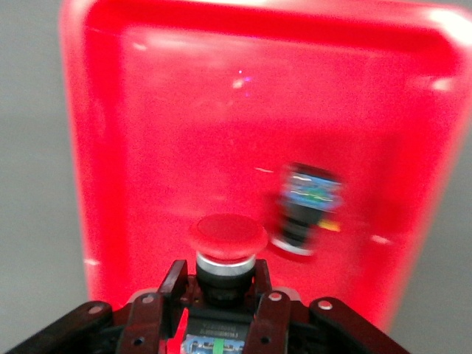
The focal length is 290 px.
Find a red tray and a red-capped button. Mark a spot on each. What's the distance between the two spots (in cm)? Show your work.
Red tray: pixel (197, 97), depth ≈ 21.6 cm
Red-capped button: pixel (222, 236), depth ≈ 13.9 cm
Gap across the image ≈ 9.3 cm
Depth gap = 21.6 - 13.9 = 7.7 cm
Total distance = √(gap across the image² + depth gap²) = √(9.3² + 7.7²) = 12.1 cm
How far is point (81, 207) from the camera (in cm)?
25.4
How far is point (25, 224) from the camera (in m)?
0.263
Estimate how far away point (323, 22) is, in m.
0.184
